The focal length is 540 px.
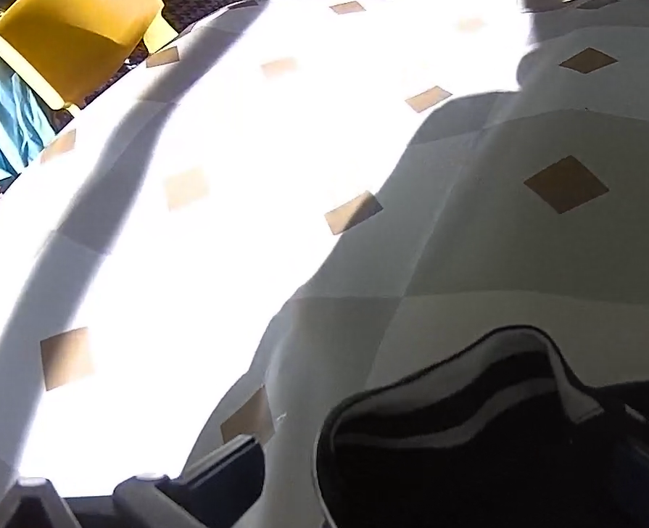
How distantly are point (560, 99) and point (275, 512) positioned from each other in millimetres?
355

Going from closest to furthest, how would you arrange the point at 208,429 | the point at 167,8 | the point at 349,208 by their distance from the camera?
the point at 208,429 → the point at 349,208 → the point at 167,8

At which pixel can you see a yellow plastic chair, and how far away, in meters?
(75, 28), 0.620 meters

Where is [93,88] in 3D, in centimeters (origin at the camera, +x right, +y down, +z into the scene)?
(-30.5, -22.8, 63.1)

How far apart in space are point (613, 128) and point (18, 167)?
0.624 m

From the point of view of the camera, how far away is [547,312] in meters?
0.251

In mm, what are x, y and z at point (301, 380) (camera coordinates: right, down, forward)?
(-14, 66, 306)

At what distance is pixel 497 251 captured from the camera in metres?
0.294

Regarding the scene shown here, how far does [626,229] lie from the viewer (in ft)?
0.890

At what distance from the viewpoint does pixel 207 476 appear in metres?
0.114

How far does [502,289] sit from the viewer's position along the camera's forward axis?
273 millimetres

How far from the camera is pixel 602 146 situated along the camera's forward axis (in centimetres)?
32.9

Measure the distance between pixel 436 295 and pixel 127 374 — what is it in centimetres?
21.6

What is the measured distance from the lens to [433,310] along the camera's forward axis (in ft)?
0.938

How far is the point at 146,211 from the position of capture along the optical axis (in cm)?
45.0

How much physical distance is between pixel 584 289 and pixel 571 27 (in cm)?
38.2

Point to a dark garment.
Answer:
[481,471]

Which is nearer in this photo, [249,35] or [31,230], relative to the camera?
[31,230]

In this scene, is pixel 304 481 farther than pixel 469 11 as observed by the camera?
No
